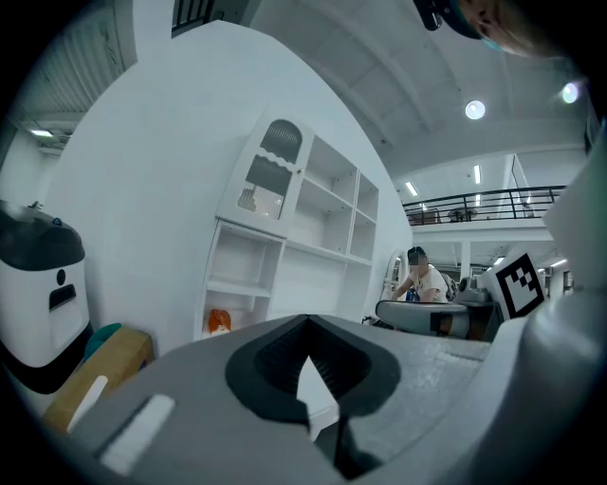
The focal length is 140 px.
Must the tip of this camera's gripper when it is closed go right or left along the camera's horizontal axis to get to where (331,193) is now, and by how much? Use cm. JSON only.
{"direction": "right", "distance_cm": 13.7}

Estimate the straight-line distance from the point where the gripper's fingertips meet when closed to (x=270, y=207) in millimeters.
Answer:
501

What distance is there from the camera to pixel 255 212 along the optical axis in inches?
20.15

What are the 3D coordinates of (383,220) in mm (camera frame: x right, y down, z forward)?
(864, -253, 1432)

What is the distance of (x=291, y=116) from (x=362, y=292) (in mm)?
1141

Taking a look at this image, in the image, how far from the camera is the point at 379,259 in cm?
137.9

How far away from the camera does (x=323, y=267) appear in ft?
3.25

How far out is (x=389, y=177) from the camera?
62.04 inches

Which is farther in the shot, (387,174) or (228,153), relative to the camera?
(387,174)

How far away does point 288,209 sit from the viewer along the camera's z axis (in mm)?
587

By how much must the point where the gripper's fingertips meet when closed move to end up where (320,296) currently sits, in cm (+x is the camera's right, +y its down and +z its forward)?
(10.4, 32.6, 86.3)

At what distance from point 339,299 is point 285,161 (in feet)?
3.29

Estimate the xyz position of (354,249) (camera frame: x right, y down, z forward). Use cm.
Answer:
(38.1, 4.7, 105.5)

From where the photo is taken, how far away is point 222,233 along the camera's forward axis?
65.1 centimetres

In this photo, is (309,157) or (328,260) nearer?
(309,157)

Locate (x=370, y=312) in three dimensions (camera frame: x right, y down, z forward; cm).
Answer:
(67.1, 70.0, 129.8)

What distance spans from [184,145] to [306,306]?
119.7 centimetres

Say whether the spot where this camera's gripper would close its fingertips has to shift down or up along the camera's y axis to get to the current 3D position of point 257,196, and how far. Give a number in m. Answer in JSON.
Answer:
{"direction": "up", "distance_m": 0.235}

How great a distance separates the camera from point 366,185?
0.97 m

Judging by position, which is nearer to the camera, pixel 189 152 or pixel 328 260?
pixel 189 152

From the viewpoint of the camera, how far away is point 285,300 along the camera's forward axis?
0.83 meters

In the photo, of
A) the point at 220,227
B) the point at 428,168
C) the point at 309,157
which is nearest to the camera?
the point at 220,227

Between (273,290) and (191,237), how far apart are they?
18.29 inches

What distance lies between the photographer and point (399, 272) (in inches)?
66.09

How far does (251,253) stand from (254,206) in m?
0.30

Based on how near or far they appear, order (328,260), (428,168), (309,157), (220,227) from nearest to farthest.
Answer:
(220,227)
(309,157)
(328,260)
(428,168)

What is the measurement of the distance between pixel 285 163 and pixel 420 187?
589.6 cm
